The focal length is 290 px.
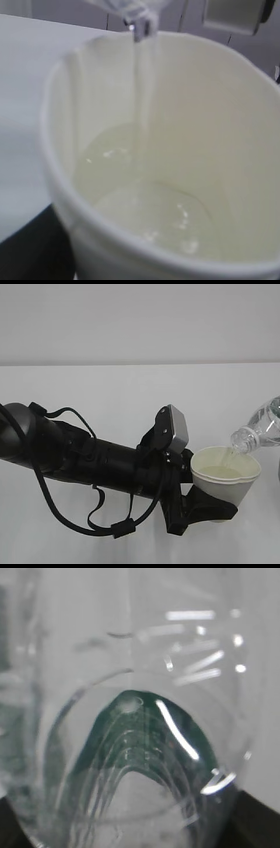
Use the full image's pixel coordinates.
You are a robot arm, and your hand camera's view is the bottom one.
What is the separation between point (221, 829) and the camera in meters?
0.077

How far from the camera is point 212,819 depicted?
8.5cm

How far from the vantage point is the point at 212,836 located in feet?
0.279

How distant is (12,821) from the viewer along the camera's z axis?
0.068 metres

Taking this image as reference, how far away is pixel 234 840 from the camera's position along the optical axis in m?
0.068

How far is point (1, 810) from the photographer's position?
7.3cm

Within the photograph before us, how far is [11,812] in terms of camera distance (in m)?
0.072

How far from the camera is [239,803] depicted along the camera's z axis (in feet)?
0.262
